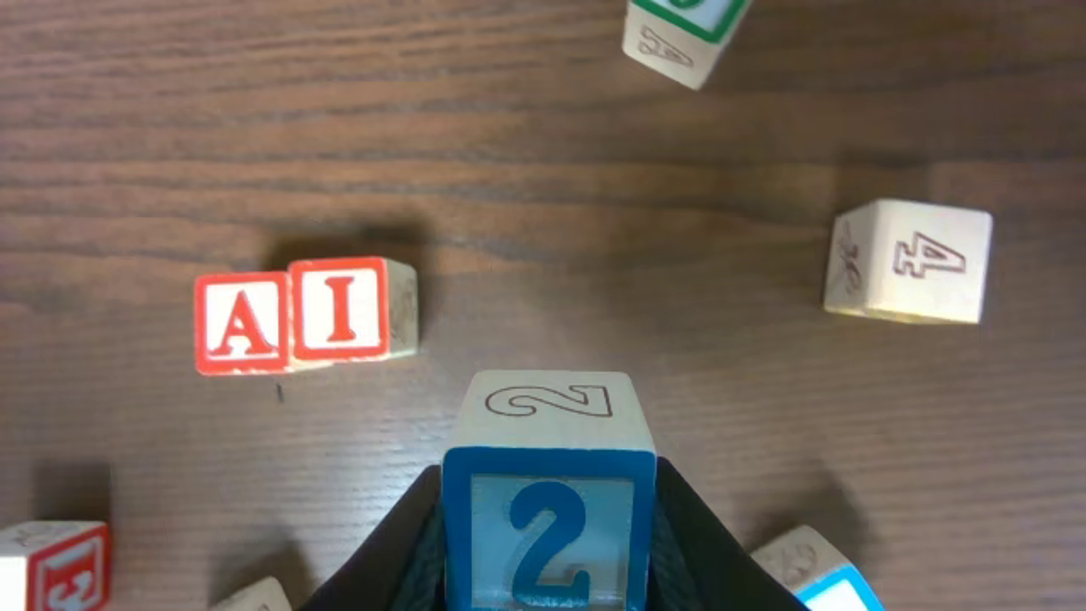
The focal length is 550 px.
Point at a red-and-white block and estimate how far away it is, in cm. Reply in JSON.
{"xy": [318, 314], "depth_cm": 16.1}
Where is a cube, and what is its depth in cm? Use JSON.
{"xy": [55, 552], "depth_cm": 17.5}
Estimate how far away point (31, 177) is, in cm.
20.5
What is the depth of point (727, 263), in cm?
18.3
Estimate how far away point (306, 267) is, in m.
0.163
